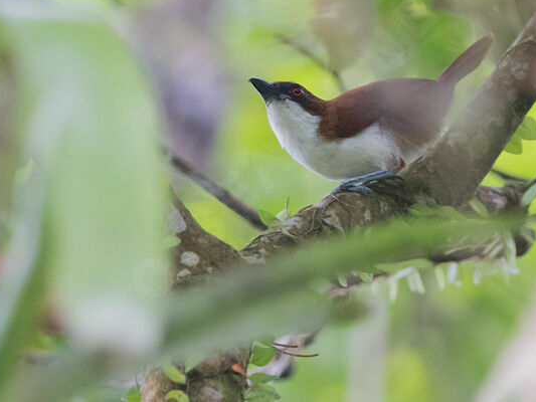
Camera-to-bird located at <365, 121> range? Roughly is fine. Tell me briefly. I'd say 92 cm.
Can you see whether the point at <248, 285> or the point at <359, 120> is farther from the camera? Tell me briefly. It's the point at <359, 120>.
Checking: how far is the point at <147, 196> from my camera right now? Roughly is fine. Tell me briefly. 44 cm from the camera.
